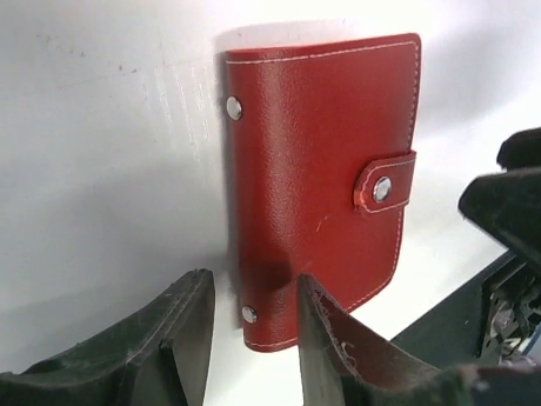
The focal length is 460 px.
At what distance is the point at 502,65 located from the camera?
24.1cm

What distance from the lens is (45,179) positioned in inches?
4.58

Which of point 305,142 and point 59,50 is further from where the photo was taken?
point 305,142

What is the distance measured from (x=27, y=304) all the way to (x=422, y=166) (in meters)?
0.178

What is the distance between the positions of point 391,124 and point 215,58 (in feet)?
0.216

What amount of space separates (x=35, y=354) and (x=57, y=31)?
3.43 inches

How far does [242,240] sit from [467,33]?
14.6 centimetres

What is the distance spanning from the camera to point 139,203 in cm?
13.5

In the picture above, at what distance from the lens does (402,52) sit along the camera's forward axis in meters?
0.158

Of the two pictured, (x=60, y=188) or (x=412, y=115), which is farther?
(x=412, y=115)

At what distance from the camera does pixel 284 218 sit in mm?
148

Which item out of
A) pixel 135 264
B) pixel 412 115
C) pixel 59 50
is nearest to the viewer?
pixel 59 50

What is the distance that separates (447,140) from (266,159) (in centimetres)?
12.9

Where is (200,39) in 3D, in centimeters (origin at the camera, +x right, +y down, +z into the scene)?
(-2.0, -4.6, 13.2)

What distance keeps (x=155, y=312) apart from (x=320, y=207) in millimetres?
72

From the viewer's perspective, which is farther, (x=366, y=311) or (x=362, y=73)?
(x=366, y=311)

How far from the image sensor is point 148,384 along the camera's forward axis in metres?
0.071

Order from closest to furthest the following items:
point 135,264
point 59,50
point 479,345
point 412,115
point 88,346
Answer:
point 88,346 → point 59,50 → point 135,264 → point 412,115 → point 479,345

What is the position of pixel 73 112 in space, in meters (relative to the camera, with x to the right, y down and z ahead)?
(-0.050, -0.023, 0.116)

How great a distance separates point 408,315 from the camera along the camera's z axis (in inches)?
10.28

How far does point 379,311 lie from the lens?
240mm

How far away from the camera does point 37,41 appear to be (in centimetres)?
10.7

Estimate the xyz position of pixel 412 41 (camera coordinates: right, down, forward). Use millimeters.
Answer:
(49, -55, 160)
